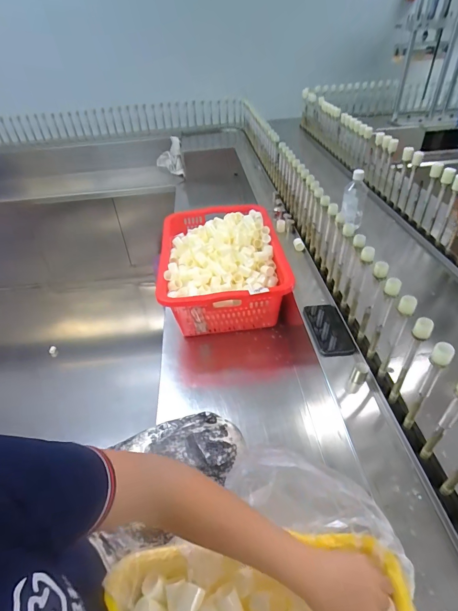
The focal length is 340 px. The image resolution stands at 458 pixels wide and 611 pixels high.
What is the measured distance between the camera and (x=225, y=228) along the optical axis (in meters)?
1.00

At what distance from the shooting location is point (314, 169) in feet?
5.86

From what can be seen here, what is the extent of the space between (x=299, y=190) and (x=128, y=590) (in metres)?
0.99

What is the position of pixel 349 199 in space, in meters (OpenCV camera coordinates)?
(0.360, -0.317, 1.002)

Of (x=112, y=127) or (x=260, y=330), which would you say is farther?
(x=112, y=127)

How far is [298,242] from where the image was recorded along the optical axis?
983 millimetres

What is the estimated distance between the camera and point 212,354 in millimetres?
946

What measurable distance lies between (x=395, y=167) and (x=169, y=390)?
100.6cm

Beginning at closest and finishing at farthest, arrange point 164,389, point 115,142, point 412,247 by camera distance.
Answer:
1. point 164,389
2. point 412,247
3. point 115,142

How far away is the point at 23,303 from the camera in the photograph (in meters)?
2.13

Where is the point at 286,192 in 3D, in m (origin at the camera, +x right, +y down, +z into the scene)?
(0.201, -0.397, 1.185)

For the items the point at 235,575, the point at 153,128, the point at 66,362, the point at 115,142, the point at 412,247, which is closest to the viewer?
the point at 235,575

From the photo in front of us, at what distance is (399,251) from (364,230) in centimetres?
14.0

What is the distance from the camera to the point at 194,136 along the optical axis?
78.74 inches

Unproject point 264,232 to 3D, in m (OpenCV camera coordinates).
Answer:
(0.107, -0.220, 1.012)

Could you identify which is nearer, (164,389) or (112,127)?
(164,389)

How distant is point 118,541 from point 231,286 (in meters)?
0.61

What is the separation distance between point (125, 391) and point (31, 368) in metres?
0.66

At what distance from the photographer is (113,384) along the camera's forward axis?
244.4 cm

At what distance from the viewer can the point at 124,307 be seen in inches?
81.18

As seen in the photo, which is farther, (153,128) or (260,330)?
(153,128)

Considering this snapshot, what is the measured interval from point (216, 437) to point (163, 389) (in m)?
0.27

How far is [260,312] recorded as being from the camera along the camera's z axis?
3.030 feet
